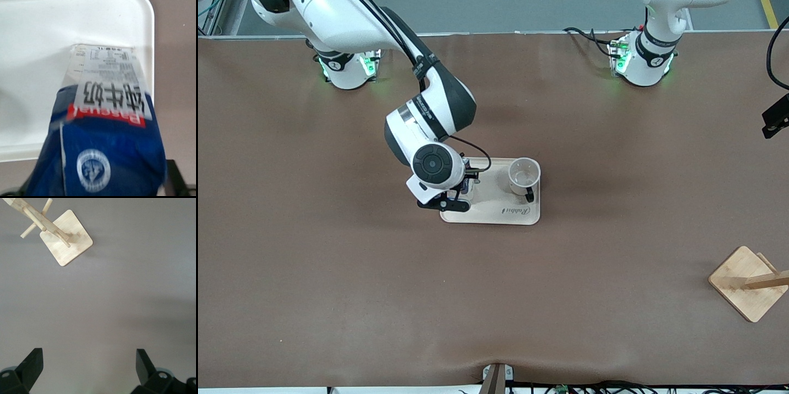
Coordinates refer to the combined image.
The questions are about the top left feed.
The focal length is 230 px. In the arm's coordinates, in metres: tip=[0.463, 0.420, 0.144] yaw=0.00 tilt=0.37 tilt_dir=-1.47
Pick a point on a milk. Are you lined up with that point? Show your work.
Milk: pixel (104, 142)
Spot straight below the gripper: (108, 77)
Gap right in the image ≈ 0.000 m
Gap up in the image ≈ 0.053 m, after correcting for the viewing angle (in raw pixels, the point is below the landing spot)
Image right, in the arm's axes = (cos(yaw), sin(yaw)) = (cos(0.00), sin(0.00)) = (1.000, 0.000)
Image up, in the arm's axes = (-sin(yaw), cos(yaw)) = (0.000, 1.000)
Move = gap right · image right + gap up · image up = 0.000 · (1.000, 0.000) + 0.053 · (0.000, 1.000) = (0.000, 0.053) m
Goal = tip + move = (0.463, 0.420) + (0.000, 0.053) = (0.463, 0.473) m
Distance to move = √(0.000² + 0.053²) = 0.053 m
Lined up (within 0.02 m)? 0.053 ≥ 0.02, so no
